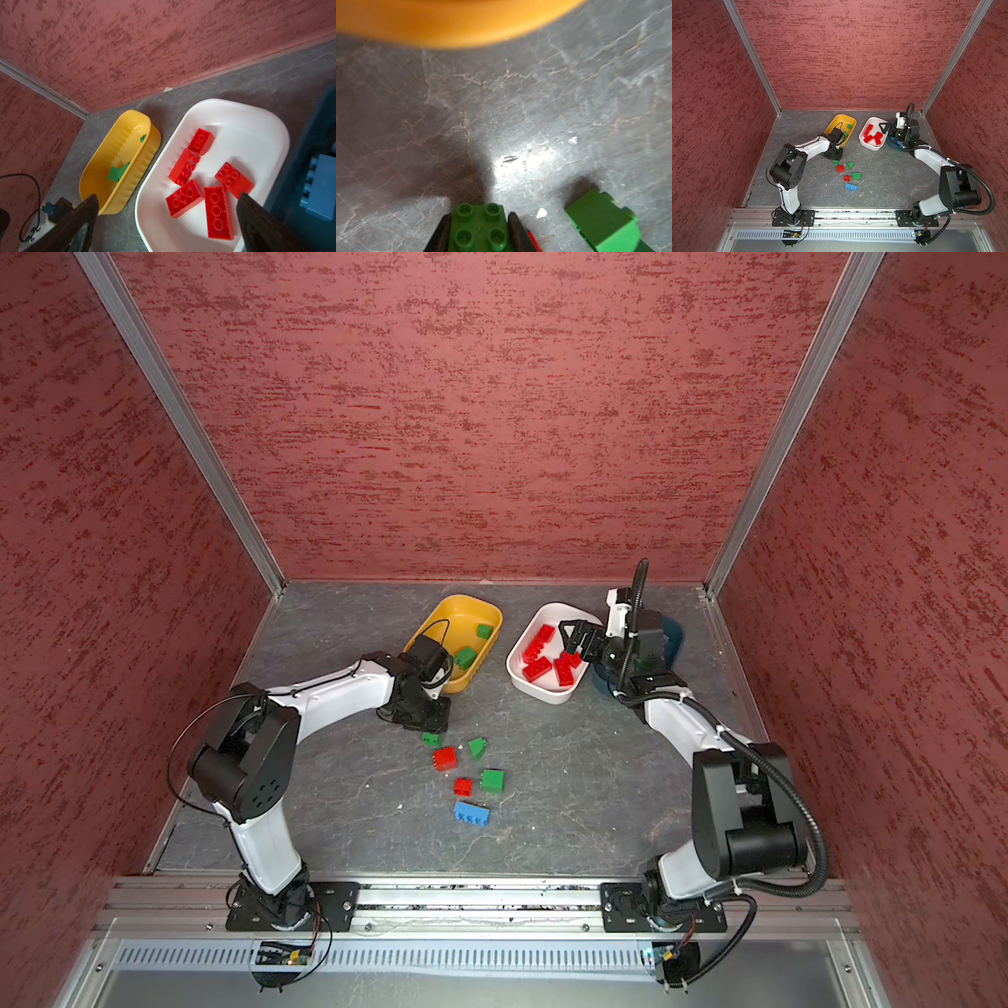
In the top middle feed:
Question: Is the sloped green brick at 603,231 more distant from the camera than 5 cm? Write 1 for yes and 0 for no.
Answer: 1

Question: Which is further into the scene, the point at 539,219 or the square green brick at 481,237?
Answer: the point at 539,219

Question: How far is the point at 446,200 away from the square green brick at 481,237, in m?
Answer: 0.040 m

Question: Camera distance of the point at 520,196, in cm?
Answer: 12.2 cm

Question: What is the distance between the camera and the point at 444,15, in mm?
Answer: 75 mm

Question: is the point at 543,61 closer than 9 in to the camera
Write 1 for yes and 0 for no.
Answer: 1

